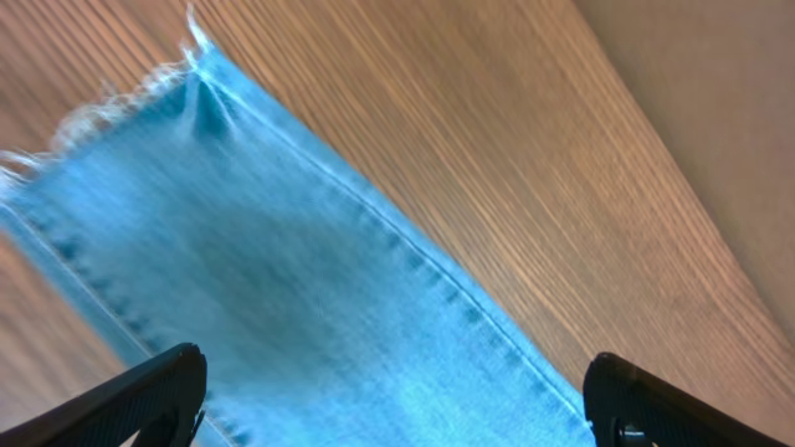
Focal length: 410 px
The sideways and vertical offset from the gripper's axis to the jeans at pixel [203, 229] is 3.9 inches to the left and 0.8 inches down.
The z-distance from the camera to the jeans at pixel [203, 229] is 8.1 inches.
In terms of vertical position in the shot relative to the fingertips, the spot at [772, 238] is further up.
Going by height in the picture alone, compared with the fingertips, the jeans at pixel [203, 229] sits higher.
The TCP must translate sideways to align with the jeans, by 3.9 inches to the left.
